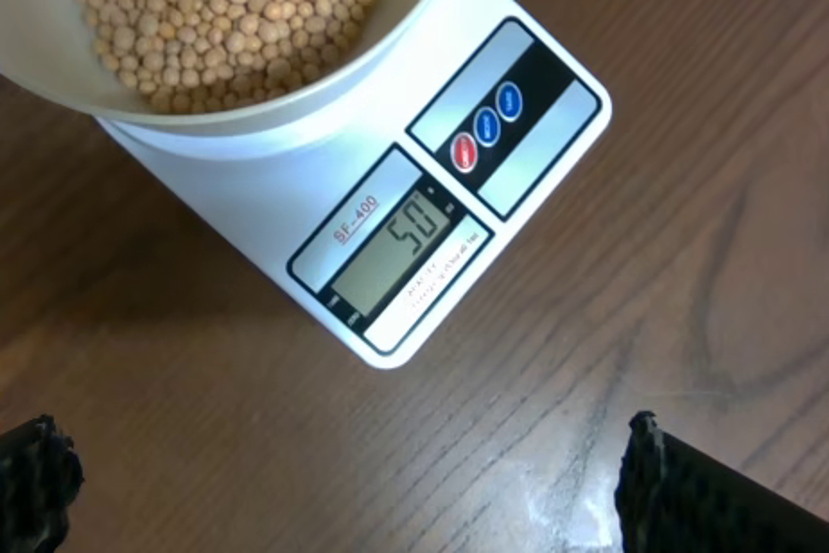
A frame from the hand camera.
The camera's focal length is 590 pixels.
With respect to the gripper, is the display located on the left or on the right?
right
How far away from the fingertips is the white scale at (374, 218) in cm?
roughly 15.0 cm
The display: how far in front of the fingers, along the direction the hand points in cm?
roughly 14.9 cm
